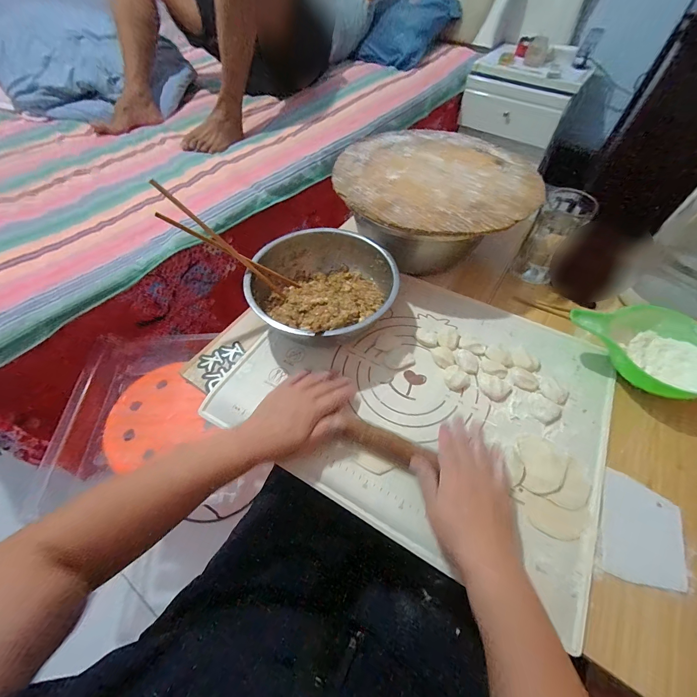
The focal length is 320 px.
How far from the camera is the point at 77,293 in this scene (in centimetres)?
63.2

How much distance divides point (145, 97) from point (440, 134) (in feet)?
3.320

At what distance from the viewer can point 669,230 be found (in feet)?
1.721

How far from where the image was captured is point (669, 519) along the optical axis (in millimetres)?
371

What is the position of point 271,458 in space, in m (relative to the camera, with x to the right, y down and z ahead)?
(-0.088, 0.126, 0.369)

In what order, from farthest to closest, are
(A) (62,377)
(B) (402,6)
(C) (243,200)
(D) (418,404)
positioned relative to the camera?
1. (B) (402,6)
2. (C) (243,200)
3. (A) (62,377)
4. (D) (418,404)

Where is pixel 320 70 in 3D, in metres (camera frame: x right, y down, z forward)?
(-0.104, -1.044, 1.216)

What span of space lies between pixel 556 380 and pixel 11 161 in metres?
1.406

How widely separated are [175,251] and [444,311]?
61.6 centimetres

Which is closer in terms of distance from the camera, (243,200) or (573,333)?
(573,333)

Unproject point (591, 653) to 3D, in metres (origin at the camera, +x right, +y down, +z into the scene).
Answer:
(0.232, 0.291, 0.308)

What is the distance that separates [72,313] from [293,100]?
1048mm

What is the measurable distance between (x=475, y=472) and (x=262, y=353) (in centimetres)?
33.8

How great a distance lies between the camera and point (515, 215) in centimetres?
50.4

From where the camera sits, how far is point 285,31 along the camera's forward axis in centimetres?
102.7

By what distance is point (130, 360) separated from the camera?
0.747m

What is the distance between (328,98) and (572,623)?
149.8 centimetres

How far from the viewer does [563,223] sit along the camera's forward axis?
53.7 centimetres

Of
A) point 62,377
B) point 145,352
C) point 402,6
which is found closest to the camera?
point 62,377

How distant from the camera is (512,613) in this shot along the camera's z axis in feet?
0.901

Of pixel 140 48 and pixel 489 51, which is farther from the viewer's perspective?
pixel 489 51

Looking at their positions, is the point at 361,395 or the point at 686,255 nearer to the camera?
the point at 361,395

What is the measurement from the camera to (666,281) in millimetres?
548
